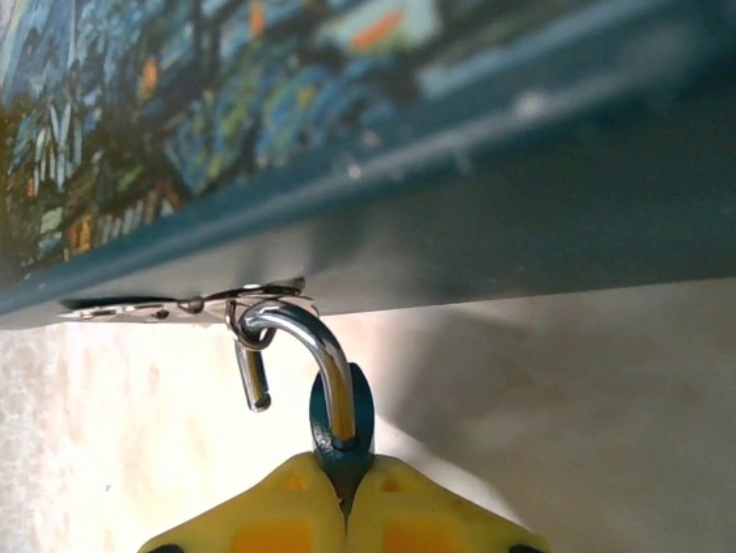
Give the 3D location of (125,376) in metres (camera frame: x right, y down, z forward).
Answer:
(-0.111, 0.046, 0.229)

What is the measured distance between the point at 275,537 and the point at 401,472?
0.074 ft

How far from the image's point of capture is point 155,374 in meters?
0.21

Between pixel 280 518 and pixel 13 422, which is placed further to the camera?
pixel 13 422

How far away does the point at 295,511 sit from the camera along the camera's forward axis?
7.0 cm

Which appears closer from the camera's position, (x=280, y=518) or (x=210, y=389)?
(x=280, y=518)

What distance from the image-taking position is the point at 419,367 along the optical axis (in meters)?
0.11

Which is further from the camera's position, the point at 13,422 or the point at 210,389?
the point at 13,422

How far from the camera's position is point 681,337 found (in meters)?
0.08

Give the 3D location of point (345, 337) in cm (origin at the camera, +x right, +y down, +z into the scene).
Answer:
(-0.6, 1.6, 13.1)

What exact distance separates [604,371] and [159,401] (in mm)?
172

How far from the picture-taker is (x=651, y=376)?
3.23 inches

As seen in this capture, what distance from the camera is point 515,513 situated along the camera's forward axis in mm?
95

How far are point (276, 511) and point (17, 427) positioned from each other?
1.282 feet

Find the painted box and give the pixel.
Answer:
[320,101]

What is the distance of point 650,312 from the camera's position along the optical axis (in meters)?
0.08

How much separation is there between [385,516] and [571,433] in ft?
0.13

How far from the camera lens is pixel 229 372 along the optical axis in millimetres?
167
